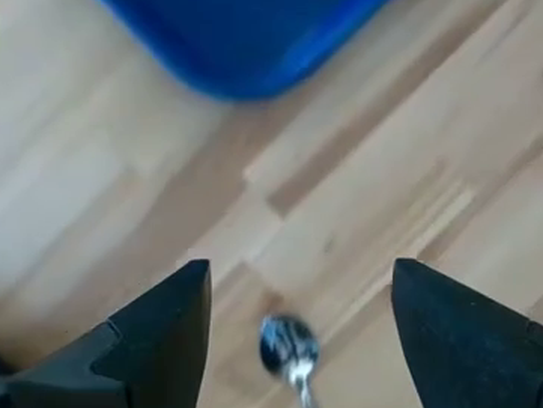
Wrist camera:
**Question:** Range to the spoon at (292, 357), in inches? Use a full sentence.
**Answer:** From where the picture was taken, the spoon at (292, 357) is about 14.2 in away.

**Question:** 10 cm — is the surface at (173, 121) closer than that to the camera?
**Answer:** no

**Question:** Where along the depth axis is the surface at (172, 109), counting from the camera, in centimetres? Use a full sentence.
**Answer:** The depth of the surface at (172, 109) is 33.2 cm.

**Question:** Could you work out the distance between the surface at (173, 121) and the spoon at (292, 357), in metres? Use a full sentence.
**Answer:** In the real scene, the surface at (173, 121) and the spoon at (292, 357) are separated by 0.192 m, point to point.

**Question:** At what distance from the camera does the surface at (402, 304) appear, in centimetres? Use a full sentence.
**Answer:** The depth of the surface at (402, 304) is 10.1 cm.

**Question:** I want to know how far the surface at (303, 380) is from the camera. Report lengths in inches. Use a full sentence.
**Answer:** Along the camera's viewing axis, the surface at (303, 380) is 14.4 in out.

